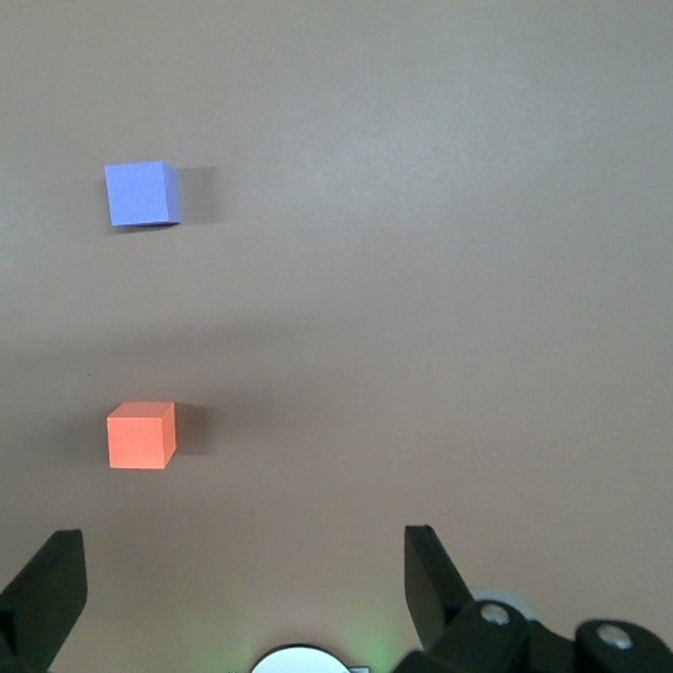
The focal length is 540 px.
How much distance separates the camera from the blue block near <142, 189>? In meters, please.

~0.552 meters

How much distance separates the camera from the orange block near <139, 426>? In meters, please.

~0.599 meters

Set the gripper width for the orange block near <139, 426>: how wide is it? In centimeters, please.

~7.4 centimeters

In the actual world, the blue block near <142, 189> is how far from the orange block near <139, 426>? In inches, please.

~10.0 inches

